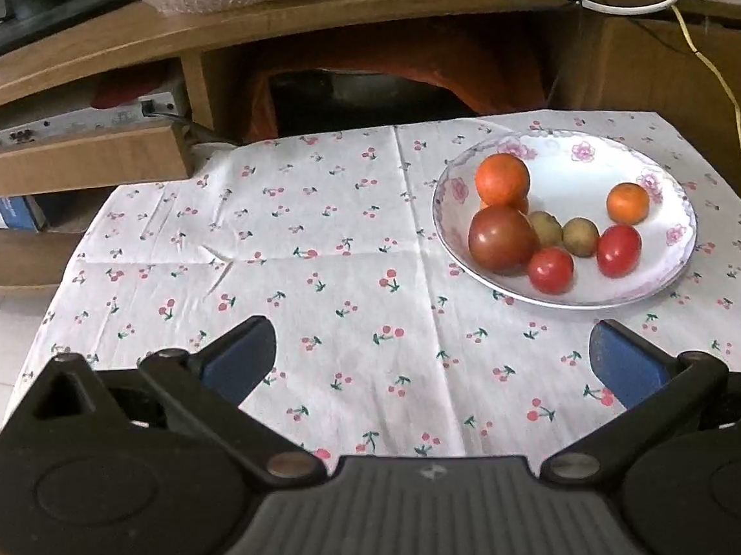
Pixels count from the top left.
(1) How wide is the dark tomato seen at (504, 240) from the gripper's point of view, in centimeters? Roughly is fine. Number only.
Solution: 4
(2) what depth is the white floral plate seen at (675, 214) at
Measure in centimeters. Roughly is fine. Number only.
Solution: 31
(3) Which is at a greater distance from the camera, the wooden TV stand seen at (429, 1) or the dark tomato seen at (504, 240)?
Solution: wooden TV stand
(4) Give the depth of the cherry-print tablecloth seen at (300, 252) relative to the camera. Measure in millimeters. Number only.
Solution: 336
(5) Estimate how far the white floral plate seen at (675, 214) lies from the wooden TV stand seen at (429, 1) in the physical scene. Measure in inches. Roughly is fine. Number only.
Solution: 10
